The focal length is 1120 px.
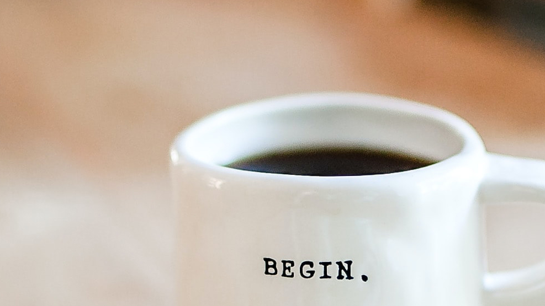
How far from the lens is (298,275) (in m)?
0.35

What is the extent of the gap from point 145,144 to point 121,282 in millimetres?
224

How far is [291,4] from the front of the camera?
1184 millimetres

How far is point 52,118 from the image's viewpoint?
809 millimetres

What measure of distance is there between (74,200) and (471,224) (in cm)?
34

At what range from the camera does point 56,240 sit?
591 millimetres

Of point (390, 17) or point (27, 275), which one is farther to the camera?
point (390, 17)

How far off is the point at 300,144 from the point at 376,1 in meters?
0.80

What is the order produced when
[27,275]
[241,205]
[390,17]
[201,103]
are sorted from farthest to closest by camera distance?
[390,17] > [201,103] > [27,275] > [241,205]

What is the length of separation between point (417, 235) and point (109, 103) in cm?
53

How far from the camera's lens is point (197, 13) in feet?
3.76

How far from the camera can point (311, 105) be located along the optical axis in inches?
16.3

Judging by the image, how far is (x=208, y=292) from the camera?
1.19 ft

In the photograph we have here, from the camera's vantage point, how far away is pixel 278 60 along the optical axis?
3.18 feet

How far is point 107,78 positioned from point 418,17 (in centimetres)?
35

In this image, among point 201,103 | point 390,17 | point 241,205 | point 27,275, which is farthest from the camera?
point 390,17

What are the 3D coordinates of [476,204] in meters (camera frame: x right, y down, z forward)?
(0.06, 0.02, 0.37)

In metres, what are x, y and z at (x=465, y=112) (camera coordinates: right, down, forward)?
(0.14, -0.03, 0.82)

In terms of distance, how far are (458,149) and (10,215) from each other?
12.9 inches

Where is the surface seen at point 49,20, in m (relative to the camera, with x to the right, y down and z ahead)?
(-0.22, -0.13, 1.12)

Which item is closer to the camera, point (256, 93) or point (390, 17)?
point (256, 93)

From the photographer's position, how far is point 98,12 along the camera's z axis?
1.15m
